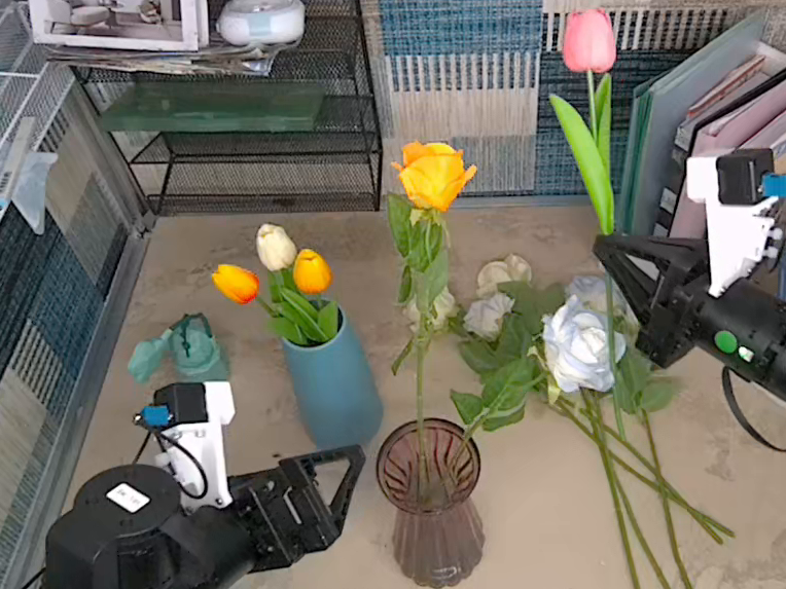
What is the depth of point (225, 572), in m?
0.523
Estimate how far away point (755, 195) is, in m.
0.480
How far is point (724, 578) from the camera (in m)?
0.867
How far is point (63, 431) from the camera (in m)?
1.043
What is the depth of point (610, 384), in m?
0.616
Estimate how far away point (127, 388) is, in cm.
103.1
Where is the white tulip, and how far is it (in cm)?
(276, 249), 74.6 cm
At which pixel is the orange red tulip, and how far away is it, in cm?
(241, 285), 74.3 cm
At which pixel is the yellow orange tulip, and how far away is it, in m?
(312, 272), 0.722 m
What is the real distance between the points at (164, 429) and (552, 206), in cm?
82.9
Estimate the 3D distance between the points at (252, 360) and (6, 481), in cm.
31.3
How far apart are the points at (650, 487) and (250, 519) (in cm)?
53.7
